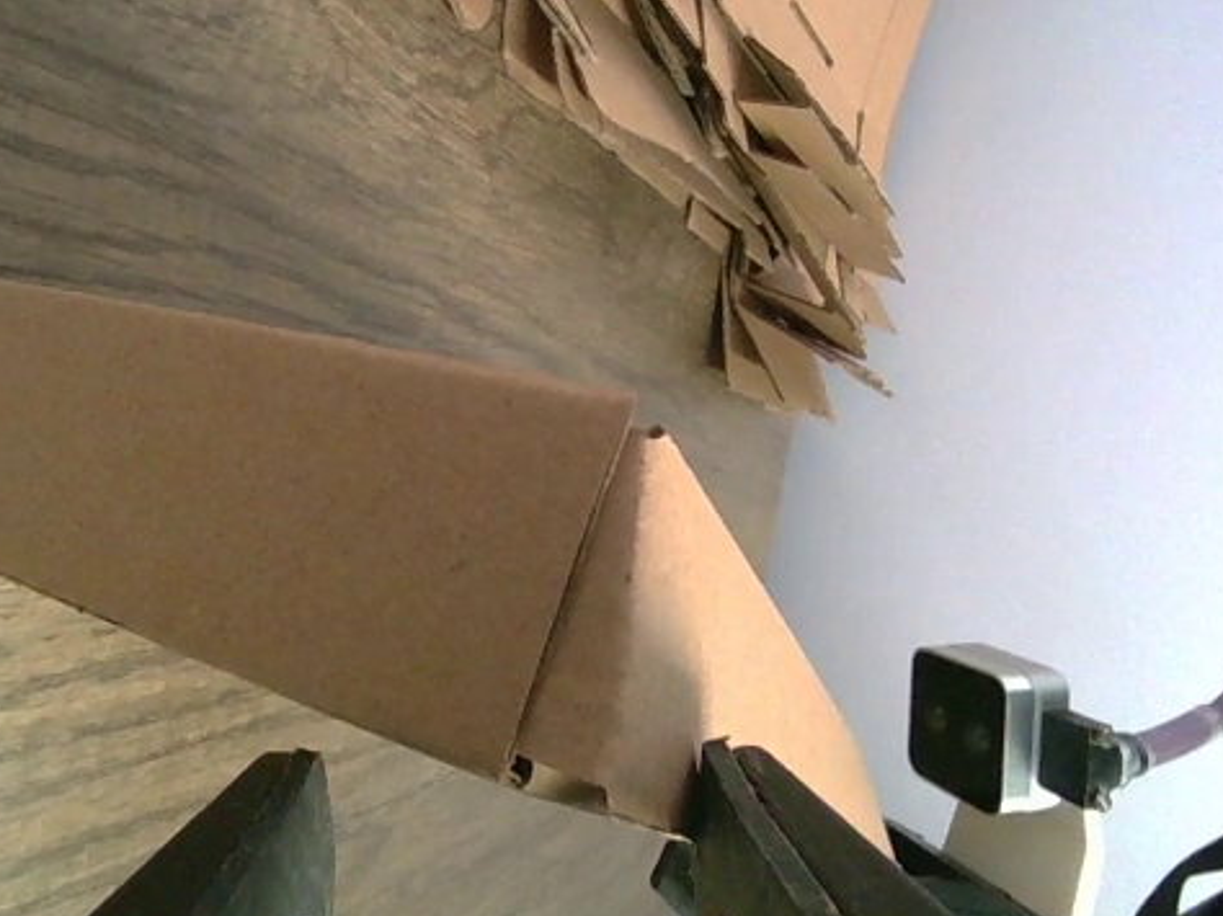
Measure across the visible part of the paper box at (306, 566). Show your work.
True size ≈ 3.2 cm
Edge pixels: (269, 687), (374, 347)
Size in pixels = √((374 - 269)² + (687 - 347)²) = 356 px
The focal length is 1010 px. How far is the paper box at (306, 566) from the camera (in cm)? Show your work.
Distance = focal length · true size / size in pixels = 1010 · 3.2 / 356 = 9.1 cm
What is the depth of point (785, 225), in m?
0.416
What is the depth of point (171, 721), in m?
0.225
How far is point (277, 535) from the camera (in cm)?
9.2
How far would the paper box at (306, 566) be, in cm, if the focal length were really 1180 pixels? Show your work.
Distance = focal length · true size / size in pixels = 1180 · 3.2 / 356 = 10.6 cm
